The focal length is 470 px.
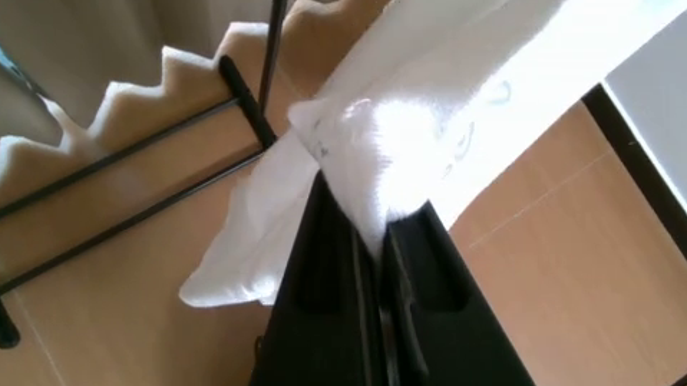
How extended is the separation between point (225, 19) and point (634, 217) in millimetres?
1350

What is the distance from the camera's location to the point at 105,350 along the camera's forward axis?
1.069 m

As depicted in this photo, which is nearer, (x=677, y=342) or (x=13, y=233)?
(x=13, y=233)

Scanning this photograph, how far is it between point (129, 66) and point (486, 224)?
1.026 metres

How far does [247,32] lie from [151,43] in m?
0.331

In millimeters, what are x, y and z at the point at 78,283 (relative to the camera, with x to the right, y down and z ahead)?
(-625, 213, 1085)

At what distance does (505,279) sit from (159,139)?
1.016 metres

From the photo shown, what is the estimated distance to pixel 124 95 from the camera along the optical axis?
3.938ft

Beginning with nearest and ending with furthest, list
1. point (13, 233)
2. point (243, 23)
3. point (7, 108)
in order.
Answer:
1. point (7, 108)
2. point (13, 233)
3. point (243, 23)

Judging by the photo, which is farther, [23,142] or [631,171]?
[631,171]

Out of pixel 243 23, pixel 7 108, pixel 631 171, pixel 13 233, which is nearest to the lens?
pixel 7 108

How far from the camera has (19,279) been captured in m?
1.048

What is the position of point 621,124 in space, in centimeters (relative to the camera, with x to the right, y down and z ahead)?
(85.3, -21.2, 146.2)

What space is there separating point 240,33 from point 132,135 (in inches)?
16.04

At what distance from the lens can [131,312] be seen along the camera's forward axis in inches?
43.29

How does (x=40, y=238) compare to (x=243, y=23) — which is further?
(x=243, y=23)

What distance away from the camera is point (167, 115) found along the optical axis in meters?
1.217

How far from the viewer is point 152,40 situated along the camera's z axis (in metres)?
1.048

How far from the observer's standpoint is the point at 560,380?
131.2 cm

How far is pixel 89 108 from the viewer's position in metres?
1.097

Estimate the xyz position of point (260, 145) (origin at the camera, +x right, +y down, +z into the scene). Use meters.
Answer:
(-0.221, -0.128, 1.250)

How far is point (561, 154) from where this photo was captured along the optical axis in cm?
147.6

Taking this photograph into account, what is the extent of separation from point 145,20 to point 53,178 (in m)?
0.462
